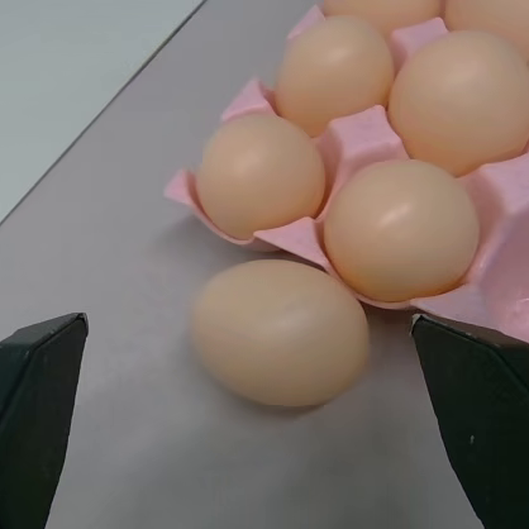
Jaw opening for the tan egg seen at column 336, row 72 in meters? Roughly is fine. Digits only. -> 0.04
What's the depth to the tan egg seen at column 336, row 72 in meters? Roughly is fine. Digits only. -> 0.15
